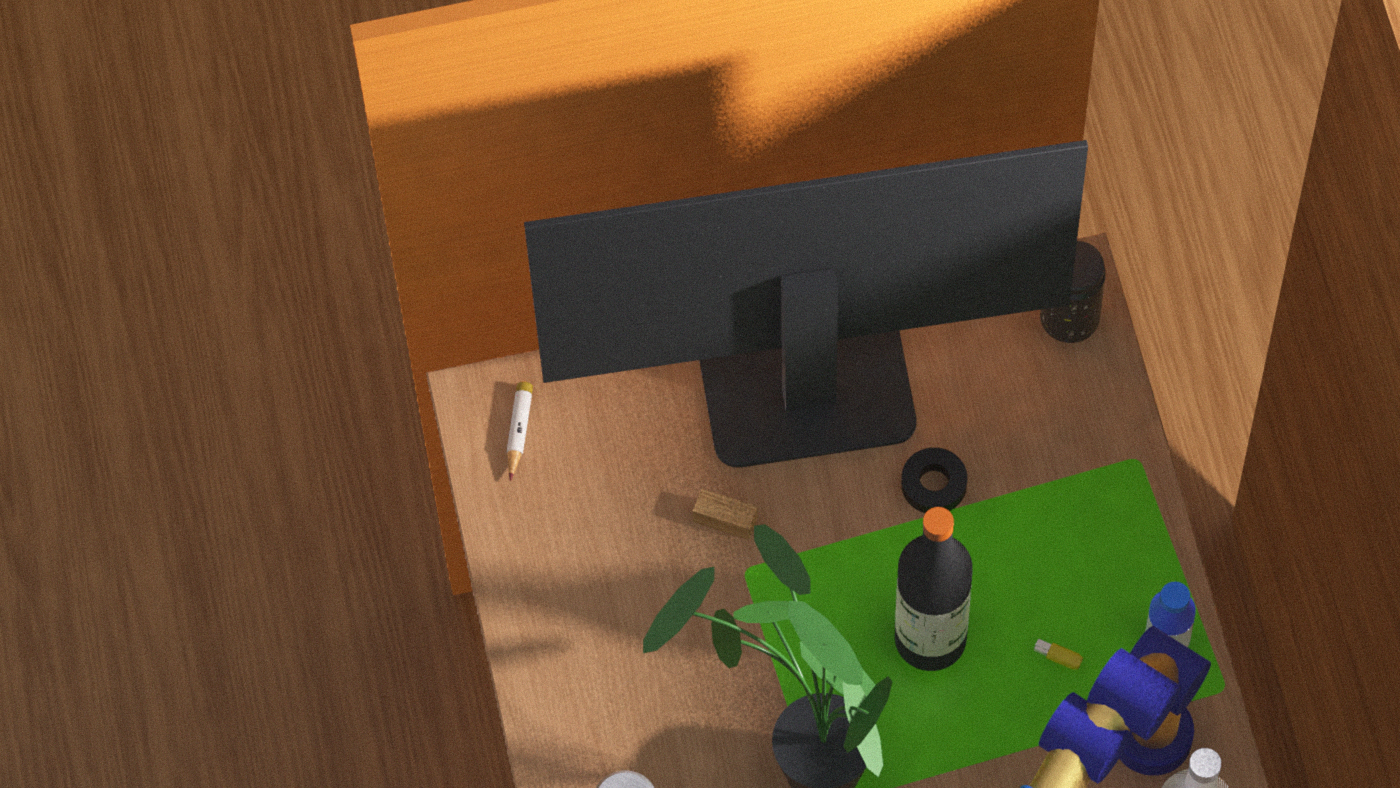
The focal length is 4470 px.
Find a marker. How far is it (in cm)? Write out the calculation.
Location: (518, 425)
Endpoints: (510, 480), (525, 382)
Size in pixels = √((525 − 510)² + (480 − 382)²) = 99 px
Actual size ≈ 11.2 cm
Distance from the camera = focal length × actual size ÷ size in pixels = 4470 × 11.2 ÷ 99 = 505.7 cm
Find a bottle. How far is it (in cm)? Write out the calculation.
Location: (933, 595)
Endpoints: (897, 586), (970, 591)
Size in pixels = √((970 − 897)² + (591 − 586)²) = 73 px
Actual size ≈ 7.4 cm
Distance from the camera = focal length × actual size ÷ size in pixels = 4470 × 7.4 ÷ 73 = 453.1 cm
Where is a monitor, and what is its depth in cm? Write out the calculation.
Location: (806, 289)
Endpoints: (540, 358), (1071, 280)
Size in pixels = √((1071 − 540)² + (358 − 280)²) = 537 px
Actual size ≈ 56.3 cm
Distance from the camera = focal length × actual size ÷ size in pixels = 4470 × 56.3 ÷ 537 = 468.6 cm
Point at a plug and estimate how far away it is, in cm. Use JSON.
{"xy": [1059, 654], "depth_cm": 468.3}
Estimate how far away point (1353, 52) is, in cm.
457.6
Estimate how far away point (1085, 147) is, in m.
4.437
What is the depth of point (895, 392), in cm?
482.2
